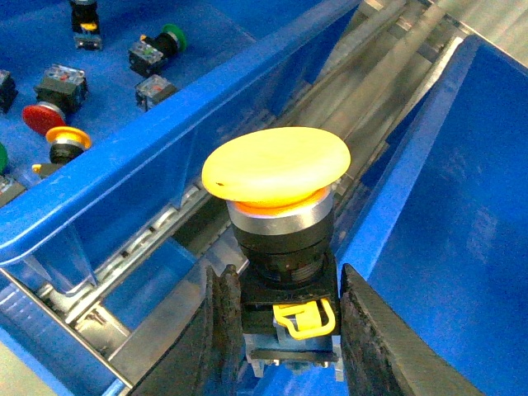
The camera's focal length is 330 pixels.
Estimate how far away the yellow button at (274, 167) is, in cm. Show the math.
Real size ≈ 3.8 cm
Edges: (202, 176), (350, 158)
Size in pixels = √((350 - 202)² + (176 - 158)²) = 149 px
Distance = focal length · real size / size in pixels = 330 · 3.8 / 149 = 8.4 cm
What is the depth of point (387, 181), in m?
0.213
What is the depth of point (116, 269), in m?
0.311
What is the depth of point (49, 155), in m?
0.322
